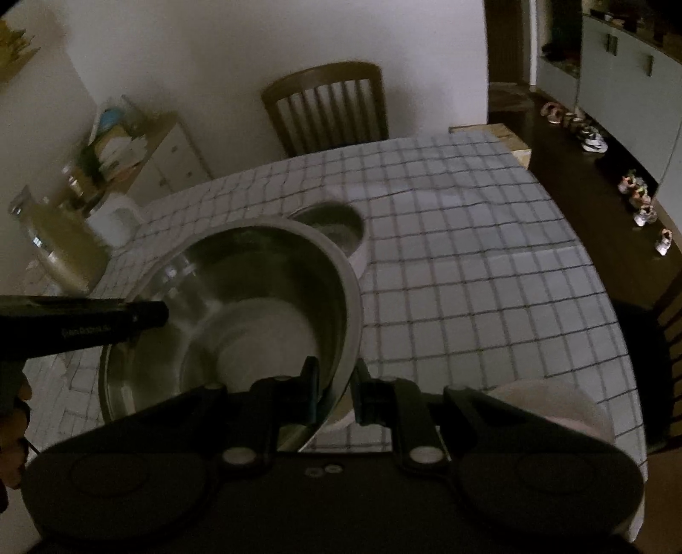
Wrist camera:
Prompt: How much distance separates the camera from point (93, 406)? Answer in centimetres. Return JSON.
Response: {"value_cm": 39.9}

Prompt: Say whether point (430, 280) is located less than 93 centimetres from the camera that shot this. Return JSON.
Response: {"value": true}

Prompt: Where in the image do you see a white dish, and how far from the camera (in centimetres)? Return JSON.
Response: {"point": [567, 409], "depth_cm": 24.2}

